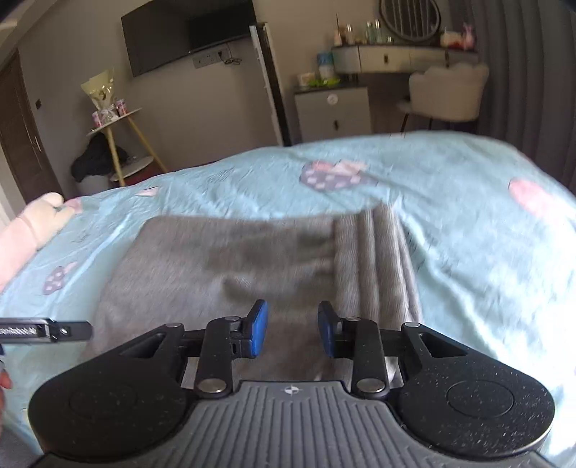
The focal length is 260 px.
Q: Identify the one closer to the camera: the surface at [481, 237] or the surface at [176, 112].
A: surface at [481, 237]
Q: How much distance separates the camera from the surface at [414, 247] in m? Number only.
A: 0.30
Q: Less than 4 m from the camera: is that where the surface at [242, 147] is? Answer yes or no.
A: Yes.
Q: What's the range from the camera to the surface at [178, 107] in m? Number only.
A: 1.71
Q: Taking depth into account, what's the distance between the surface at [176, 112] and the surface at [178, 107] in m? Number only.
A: 0.04
